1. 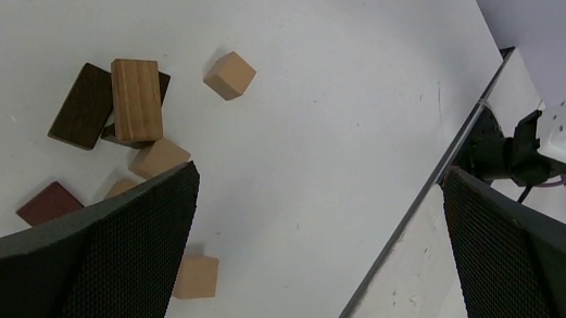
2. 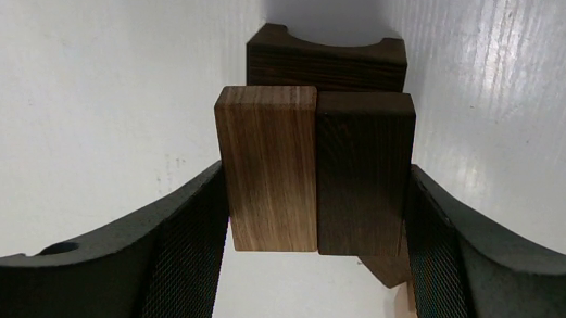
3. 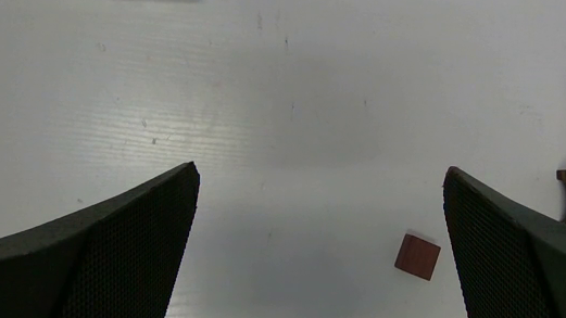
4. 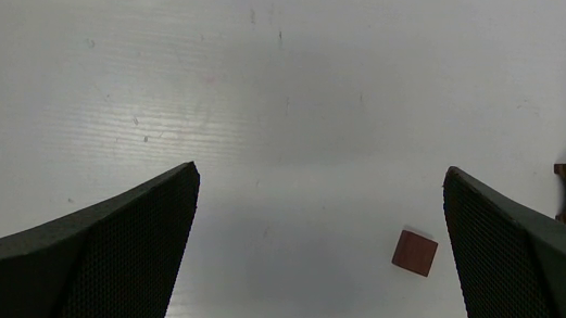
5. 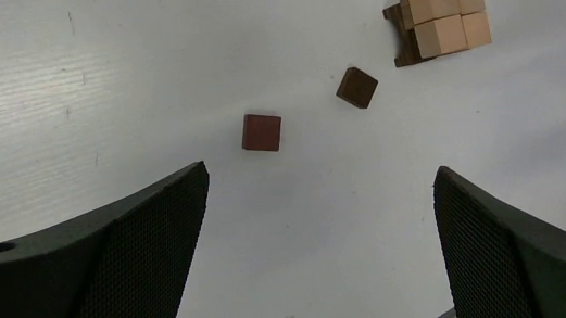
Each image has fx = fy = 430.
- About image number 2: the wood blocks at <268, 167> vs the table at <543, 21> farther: table
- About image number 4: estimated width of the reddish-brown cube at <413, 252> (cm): 3
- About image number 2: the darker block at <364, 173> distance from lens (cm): 14
